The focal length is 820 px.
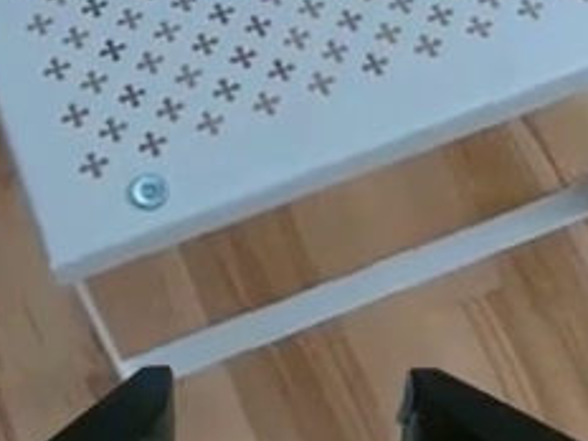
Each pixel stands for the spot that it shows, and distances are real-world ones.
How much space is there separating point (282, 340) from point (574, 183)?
0.506ft

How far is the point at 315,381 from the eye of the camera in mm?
348

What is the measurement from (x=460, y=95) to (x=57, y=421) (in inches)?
8.45

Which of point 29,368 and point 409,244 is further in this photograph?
point 409,244

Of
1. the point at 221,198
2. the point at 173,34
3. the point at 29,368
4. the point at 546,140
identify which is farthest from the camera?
the point at 546,140

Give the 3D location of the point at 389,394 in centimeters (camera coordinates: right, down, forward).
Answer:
(3.9, 7.3, 34.8)

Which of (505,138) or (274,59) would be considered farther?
(505,138)

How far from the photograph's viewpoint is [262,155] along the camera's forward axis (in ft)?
0.702

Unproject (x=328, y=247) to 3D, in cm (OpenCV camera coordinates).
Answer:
(1.4, 1.2, 37.5)

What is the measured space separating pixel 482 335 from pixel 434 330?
21 mm

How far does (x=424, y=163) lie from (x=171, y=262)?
0.128 metres

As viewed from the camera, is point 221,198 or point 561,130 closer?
point 221,198

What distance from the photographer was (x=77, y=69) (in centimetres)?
22.2

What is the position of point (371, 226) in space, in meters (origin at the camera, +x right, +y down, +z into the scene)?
(0.034, 0.003, 0.380)

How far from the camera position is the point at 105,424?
0.275 feet

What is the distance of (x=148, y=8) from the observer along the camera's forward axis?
23.2 centimetres

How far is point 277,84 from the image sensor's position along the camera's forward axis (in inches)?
8.79

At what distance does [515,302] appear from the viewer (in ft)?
1.208

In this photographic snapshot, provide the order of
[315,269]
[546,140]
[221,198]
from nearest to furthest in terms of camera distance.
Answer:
[221,198]
[315,269]
[546,140]

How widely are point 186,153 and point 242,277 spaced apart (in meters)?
0.159

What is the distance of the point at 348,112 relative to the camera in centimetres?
22.0

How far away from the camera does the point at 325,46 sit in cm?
22.9
